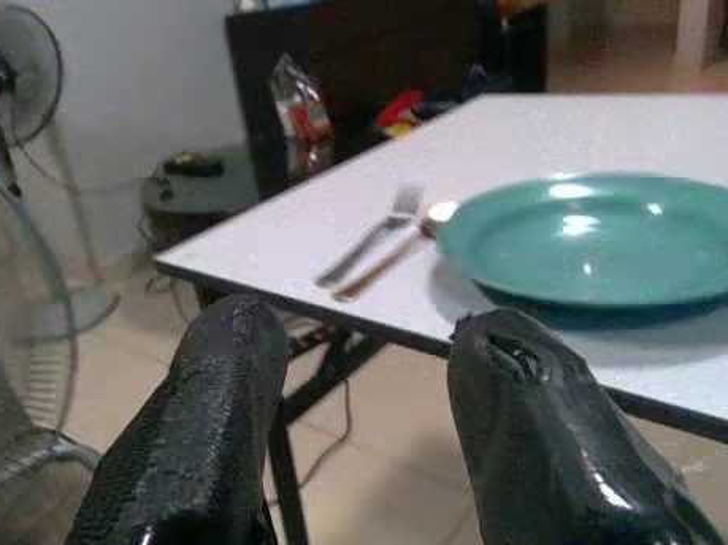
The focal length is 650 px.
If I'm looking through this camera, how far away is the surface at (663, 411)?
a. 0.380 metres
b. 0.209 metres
a
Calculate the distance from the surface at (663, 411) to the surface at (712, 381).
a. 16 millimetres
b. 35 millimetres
b
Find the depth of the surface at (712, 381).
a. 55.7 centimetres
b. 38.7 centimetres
b
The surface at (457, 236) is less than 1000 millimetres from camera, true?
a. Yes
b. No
a
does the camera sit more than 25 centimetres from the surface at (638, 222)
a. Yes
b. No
a
